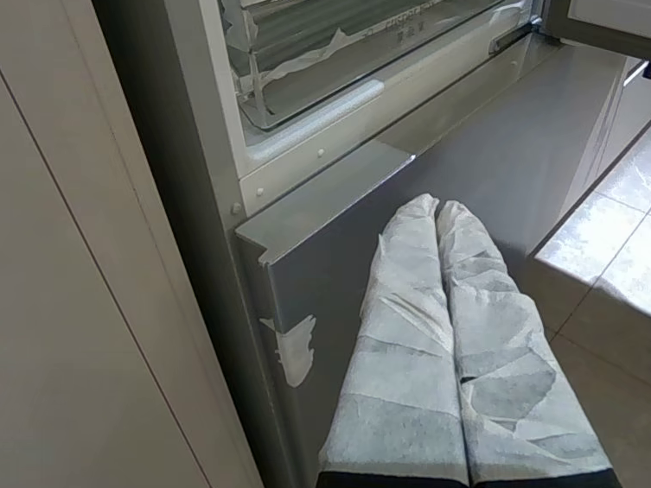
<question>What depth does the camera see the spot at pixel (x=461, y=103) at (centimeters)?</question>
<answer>66.3</answer>
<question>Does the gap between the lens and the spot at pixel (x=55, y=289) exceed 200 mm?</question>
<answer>yes</answer>
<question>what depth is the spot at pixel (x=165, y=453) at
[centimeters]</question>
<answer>63.8</answer>
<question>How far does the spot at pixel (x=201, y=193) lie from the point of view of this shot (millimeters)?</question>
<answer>498</answer>
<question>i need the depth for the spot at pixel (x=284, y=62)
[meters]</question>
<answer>0.512</answer>
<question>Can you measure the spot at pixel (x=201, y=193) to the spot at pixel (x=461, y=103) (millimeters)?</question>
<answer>336</answer>
